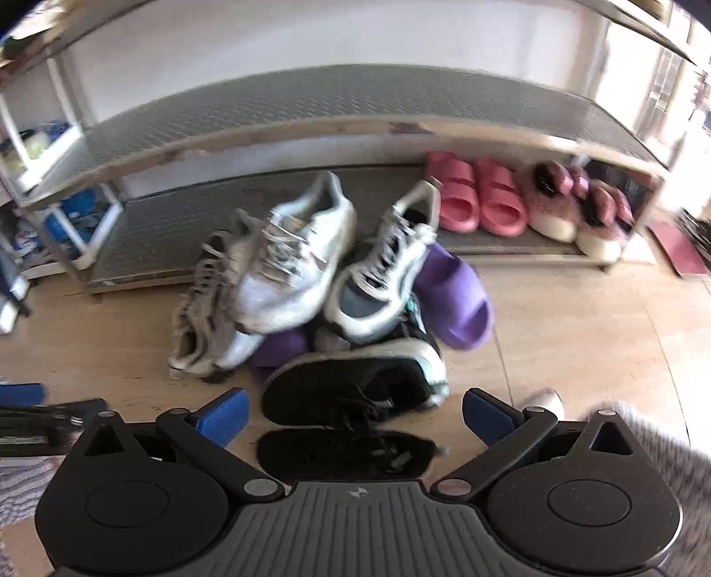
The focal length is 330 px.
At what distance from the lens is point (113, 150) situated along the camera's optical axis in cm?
39.6

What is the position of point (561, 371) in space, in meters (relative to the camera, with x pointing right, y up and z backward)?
(0.335, -0.098, -0.463)

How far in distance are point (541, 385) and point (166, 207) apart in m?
0.873

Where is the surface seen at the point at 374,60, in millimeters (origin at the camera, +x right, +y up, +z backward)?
(36, 513, -531)

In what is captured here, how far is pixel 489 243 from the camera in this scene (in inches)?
22.23

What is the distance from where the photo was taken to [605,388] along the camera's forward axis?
1.448 feet

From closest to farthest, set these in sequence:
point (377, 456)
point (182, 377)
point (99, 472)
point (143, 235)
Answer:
point (99, 472) < point (377, 456) < point (182, 377) < point (143, 235)

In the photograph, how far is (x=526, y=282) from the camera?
55.0cm

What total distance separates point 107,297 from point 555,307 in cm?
90.5

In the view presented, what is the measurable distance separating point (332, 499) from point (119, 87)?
0.927 meters

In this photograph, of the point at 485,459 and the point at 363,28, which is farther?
the point at 363,28

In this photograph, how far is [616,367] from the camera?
459mm

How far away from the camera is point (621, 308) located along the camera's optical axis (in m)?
0.520

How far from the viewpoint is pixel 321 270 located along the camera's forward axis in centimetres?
38.0

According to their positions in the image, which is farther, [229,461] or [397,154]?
[397,154]

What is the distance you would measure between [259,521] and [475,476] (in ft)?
0.142

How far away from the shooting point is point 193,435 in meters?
0.073

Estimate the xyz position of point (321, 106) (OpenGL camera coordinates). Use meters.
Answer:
(-0.050, 0.289, -0.398)

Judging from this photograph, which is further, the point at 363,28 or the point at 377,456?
the point at 363,28

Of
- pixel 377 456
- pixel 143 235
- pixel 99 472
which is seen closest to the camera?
pixel 99 472

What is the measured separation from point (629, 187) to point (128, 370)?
41.93 inches

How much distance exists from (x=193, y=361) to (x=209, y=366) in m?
0.030

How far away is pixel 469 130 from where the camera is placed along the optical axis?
369mm
